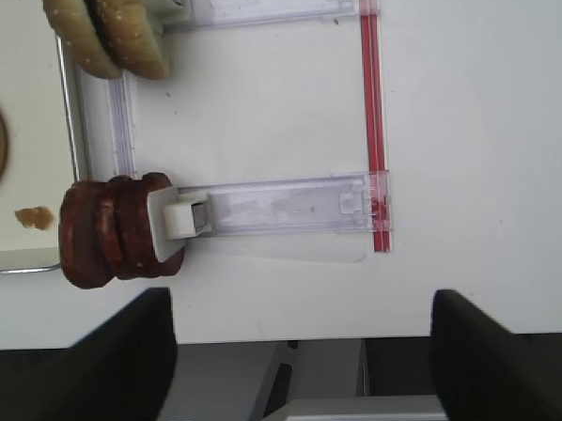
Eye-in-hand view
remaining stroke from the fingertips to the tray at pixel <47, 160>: 0.195 meters
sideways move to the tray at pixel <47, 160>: left by 0.167 meters
